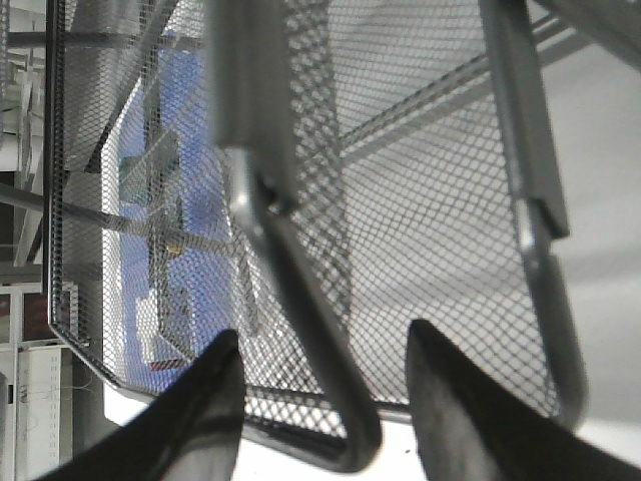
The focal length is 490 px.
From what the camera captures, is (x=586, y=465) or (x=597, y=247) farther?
(x=597, y=247)

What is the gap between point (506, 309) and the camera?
0.595 ft

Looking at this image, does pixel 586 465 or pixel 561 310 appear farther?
pixel 561 310

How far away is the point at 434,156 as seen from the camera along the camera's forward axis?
0.200m

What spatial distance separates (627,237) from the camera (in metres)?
0.150

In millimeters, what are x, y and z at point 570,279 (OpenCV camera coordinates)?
(84, 17, 164)

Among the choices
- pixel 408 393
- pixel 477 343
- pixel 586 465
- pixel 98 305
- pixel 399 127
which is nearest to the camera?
pixel 586 465

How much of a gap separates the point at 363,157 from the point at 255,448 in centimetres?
18.3

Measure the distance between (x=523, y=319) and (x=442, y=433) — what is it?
9.5 cm

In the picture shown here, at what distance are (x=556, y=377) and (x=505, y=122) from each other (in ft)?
0.179

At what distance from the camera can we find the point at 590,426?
0.159 metres

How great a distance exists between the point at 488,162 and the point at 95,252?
0.225 m

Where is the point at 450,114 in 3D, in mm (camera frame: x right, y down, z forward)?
(52, -44, 193)

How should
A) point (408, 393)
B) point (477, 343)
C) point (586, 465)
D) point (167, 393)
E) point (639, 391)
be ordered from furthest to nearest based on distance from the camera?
point (477, 343)
point (639, 391)
point (408, 393)
point (167, 393)
point (586, 465)

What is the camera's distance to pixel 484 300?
0.191 meters

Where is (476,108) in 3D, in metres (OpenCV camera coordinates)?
(0.059, -0.044, 0.183)

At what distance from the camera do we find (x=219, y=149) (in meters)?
0.061

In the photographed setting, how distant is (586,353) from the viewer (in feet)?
0.524

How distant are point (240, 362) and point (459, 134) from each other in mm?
127

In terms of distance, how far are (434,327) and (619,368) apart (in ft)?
0.273

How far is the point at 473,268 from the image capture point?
0.636 feet

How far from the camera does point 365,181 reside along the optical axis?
0.236 meters
